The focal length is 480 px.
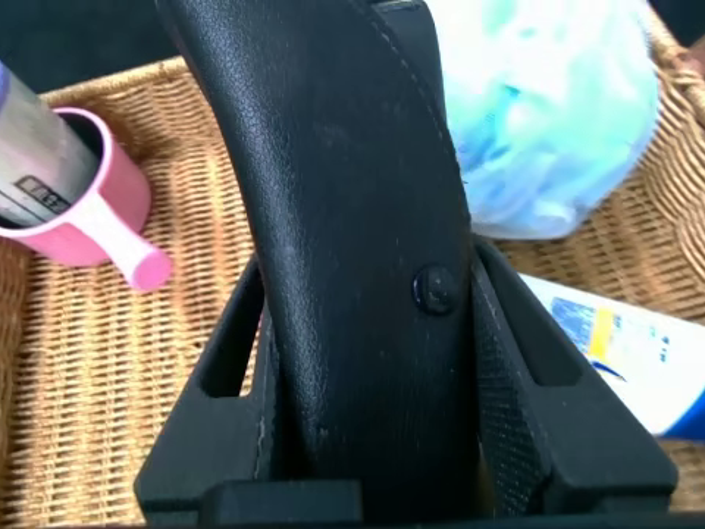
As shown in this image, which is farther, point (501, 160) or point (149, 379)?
point (149, 379)

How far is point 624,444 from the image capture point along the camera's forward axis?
0.071 metres

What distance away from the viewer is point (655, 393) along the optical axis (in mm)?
201

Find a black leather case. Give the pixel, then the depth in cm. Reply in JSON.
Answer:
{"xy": [341, 221], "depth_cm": 8.5}

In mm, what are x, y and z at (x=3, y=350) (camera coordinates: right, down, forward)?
(-202, 50, 264)

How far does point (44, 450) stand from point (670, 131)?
36.9 centimetres

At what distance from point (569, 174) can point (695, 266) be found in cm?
10.6

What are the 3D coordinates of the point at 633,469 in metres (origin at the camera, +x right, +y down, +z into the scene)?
(0.039, 0.029, 0.067)

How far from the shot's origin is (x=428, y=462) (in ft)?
0.301

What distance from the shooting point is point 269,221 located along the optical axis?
0.085 meters

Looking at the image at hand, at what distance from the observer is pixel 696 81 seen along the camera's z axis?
0.737 ft

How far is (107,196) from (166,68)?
0.083 metres

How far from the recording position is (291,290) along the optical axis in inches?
3.35

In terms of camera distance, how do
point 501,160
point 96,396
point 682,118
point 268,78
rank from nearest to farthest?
point 268,78 → point 501,160 → point 682,118 → point 96,396

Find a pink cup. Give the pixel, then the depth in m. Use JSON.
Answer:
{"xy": [91, 221], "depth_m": 0.238}

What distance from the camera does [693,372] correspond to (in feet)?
0.657

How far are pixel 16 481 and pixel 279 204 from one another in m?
0.266

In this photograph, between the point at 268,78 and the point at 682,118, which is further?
the point at 682,118

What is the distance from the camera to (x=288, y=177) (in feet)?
0.273
